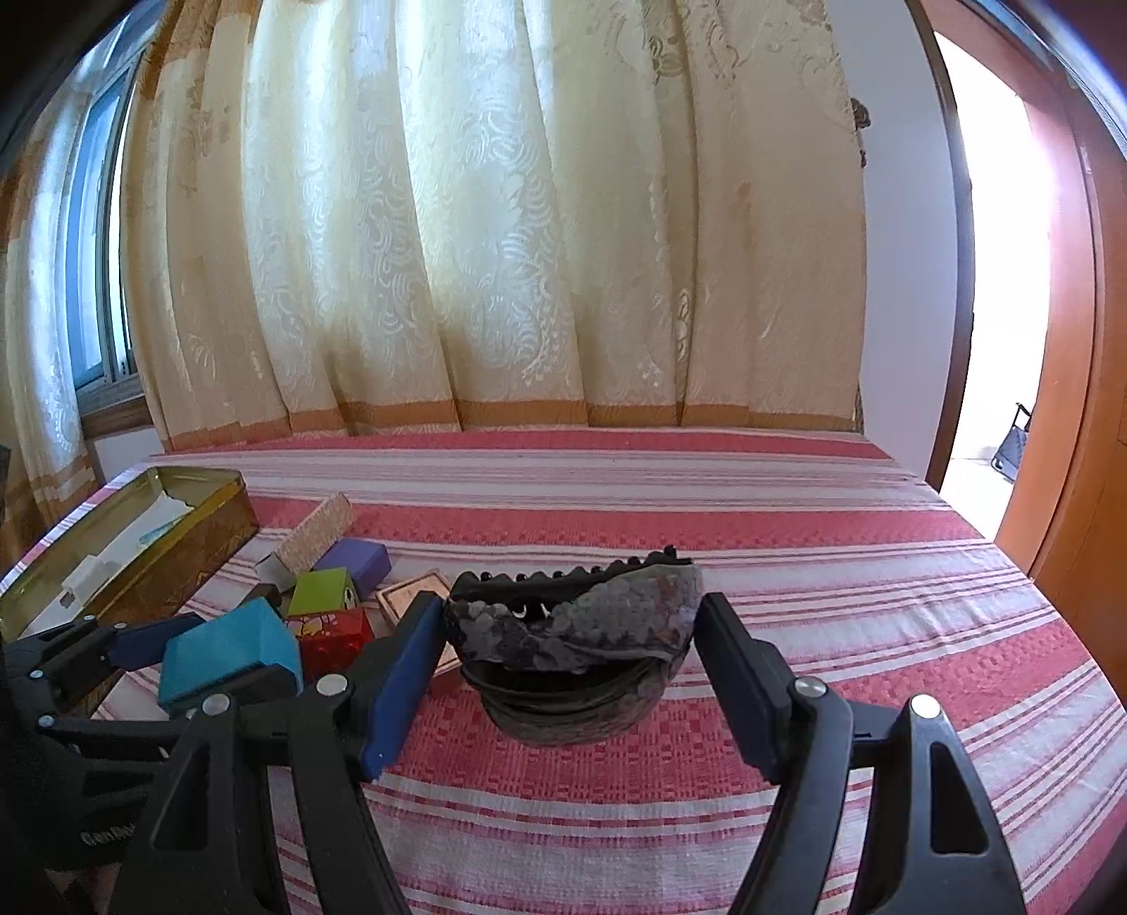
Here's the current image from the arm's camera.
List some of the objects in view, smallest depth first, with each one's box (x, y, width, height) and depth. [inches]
1. red box: [285, 608, 89, 77]; 6.7 in
2. green box: [287, 567, 72, 50]; 8.0 in
3. beige box: [255, 493, 99, 98]; 9.0 in
4. purple box: [313, 538, 78, 62]; 9.7 in

